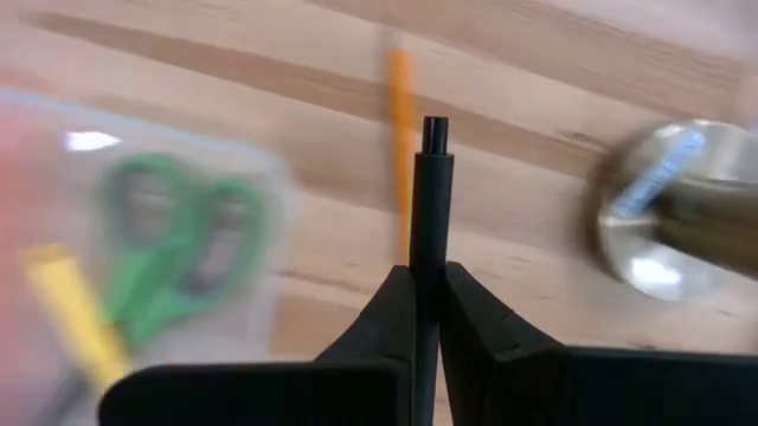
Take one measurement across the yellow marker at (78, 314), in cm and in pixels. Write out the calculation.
True span ≈ 2.6 cm
Opposite edges: (54, 327), (99, 303)
Span in the image = √((99 − 54)² + (327 − 303)²) = 51 px
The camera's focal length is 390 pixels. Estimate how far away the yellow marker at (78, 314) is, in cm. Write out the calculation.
Distance from the camera = focal length × true span / span in the image = 390 × 2.6 / 51 = 19.9 cm
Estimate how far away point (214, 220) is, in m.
0.191
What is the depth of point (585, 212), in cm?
21.2
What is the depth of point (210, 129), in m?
0.186
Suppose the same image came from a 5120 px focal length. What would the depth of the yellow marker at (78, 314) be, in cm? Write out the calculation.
Distance from the camera = focal length × true span / span in the image = 5120 × 2.6 / 51 = 261.0 cm
